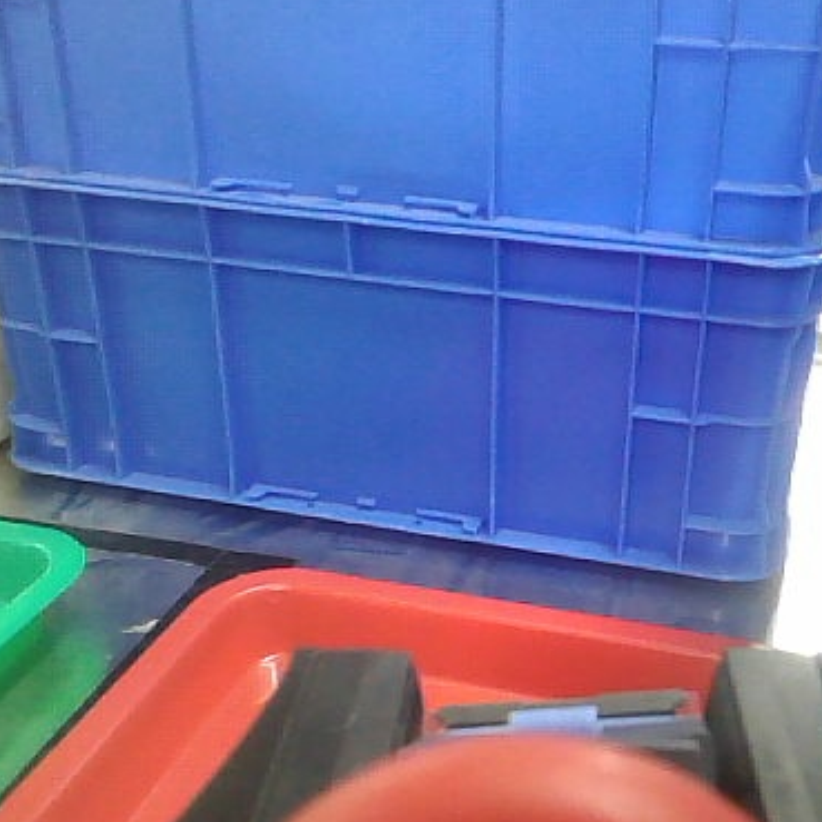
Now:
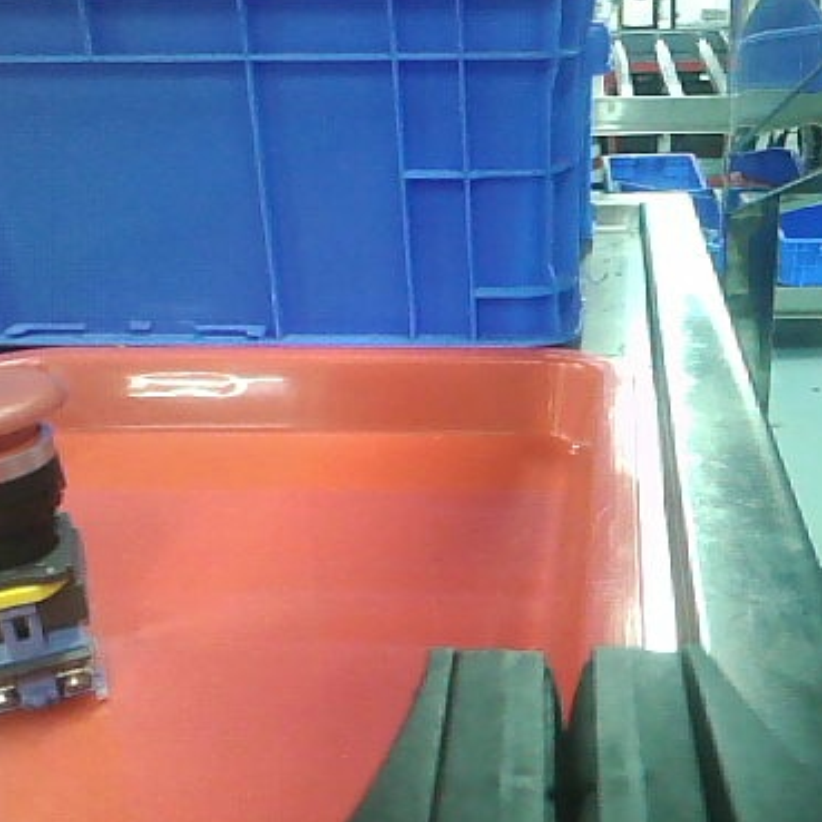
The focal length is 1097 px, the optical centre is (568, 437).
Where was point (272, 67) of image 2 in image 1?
[518, 303]
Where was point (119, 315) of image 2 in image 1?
[348, 489]
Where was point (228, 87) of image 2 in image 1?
[473, 314]
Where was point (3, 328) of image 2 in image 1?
[244, 488]
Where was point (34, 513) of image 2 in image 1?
out of view
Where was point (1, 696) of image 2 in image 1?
out of view
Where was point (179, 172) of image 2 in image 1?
[418, 379]
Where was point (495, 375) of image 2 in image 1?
[703, 669]
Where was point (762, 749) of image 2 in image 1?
on the gripper
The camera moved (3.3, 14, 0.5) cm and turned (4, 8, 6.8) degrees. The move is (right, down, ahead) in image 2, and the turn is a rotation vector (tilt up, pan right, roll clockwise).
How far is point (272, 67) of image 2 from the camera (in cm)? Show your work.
Match in image 1: (518, 303)
Lens distortion: small
Corrected for the turn = (518, 303) rotated by (-4, -8, -6.8) degrees = (352, 395)
Shift in y = 395 − 67 = 328 px
Pixels from centre = 395 − 437 = -42 px
Depth = (focal length × move down − pixels from centre × move ahead) ÷ shift = (1097 × 14 − (-42) × 0.5) ÷ 328 = (15358 − (-21)) ÷ 328 = 15379 ÷ 328 = 46.9 cm
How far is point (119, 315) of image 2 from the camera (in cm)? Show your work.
Match in image 1: (348, 489)
Lens distortion: small
Corrected for the turn = (348, 489) rotated by (-4, -8, -6.8) degrees = (194, 606)
Shift in y = 606 − 315 = 291 px
Pixels from centre = 606 − 437 = 169 px
Depth = (focal length × move down − pixels from centre × move ahead) ÷ shift = (1097 × 14 − 169 × 0.5) ÷ 291 = (15358 − 84.5) ÷ 291 = 15273.5 ÷ 291 = 52.5 cm
